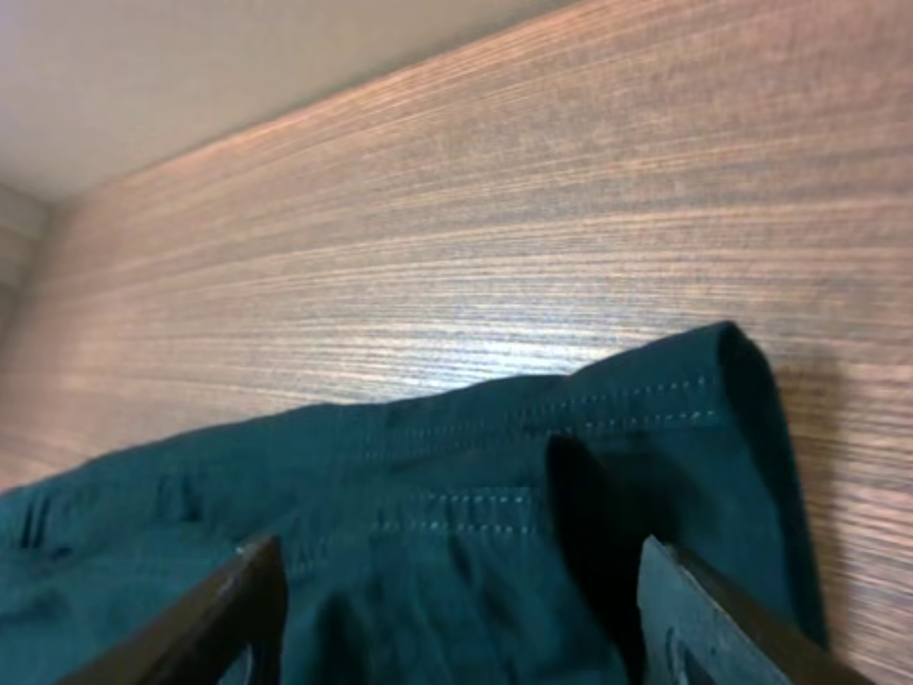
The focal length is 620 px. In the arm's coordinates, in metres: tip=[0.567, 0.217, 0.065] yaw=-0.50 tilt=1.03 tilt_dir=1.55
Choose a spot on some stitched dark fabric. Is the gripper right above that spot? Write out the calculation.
Stitched dark fabric: at (16, 615)
Going straight down, the gripper lands at: (662, 591)
Offset right in the picture ≈ -0.333 m
Offset up in the picture ≈ -0.006 m
Picture right, in the arm's axes = (cos(yaw), sin(yaw)) = (cos(-0.50), sin(-0.50)) = (0.878, -0.479)
Picture up, in the arm's axes = (-sin(yaw), cos(yaw)) = (0.479, 0.878)
Move = offset right * picture right + offset up * picture up = -0.333 * (0.878, -0.479) + (-0.006) * (0.479, 0.878) = (-0.295, 0.154) m
New position = tip + move = (0.567, 0.217) + (-0.295, 0.154) = (0.272, 0.371) m
Distance to move = sqrt((-0.295)^2 + 0.154^2) = 0.333 m
Lined up (within 0.02 m)? 0.333 >= 0.02, so no
